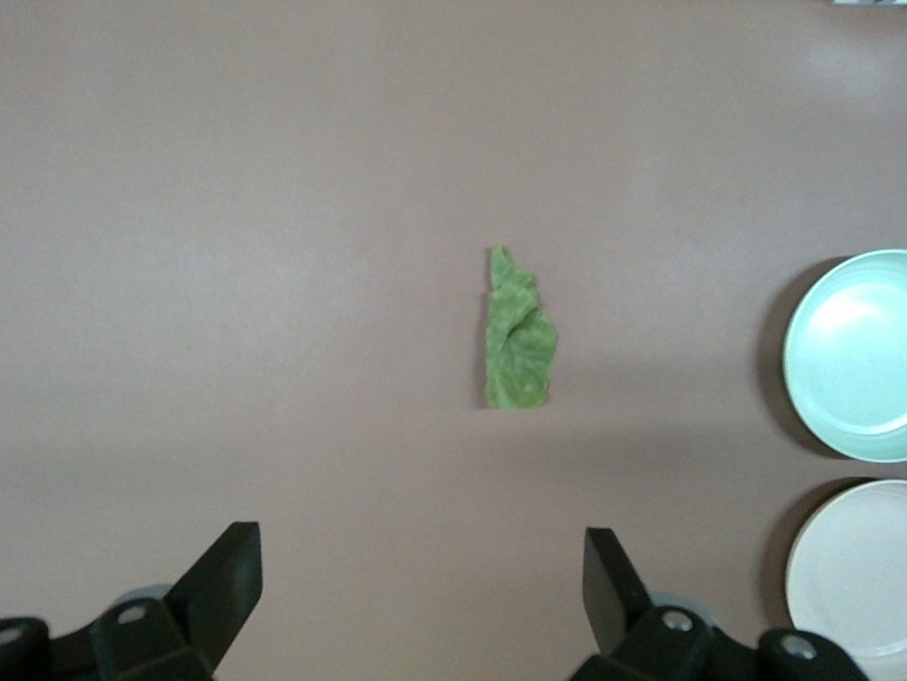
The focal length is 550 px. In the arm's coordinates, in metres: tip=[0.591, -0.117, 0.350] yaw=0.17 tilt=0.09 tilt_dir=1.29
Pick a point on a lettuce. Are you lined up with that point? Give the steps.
Lettuce: pixel (520, 352)
Where the gripper would land: (433, 410)
Offset right in the image ~ 0.082 m
Offset up in the image ~ 0.053 m
Image right, in the arm's axes = (cos(yaw), sin(yaw)) = (cos(0.17), sin(0.17)) = (0.986, 0.169)
Image up, in the arm's axes = (-sin(yaw), cos(yaw)) = (-0.169, 0.986)
Move = offset right * image right + offset up * image up = 0.082 * (0.986, 0.169) + 0.053 * (-0.169, 0.986) = (0.072, 0.066) m
Target = tip + move = (0.591, -0.117) + (0.072, 0.066) = (0.663, -0.051) m
Distance to move = sqrt(0.072**2 + 0.066**2) = 0.098 m
Lined up (within 0.02 m)? 0.098 >= 0.02, so no
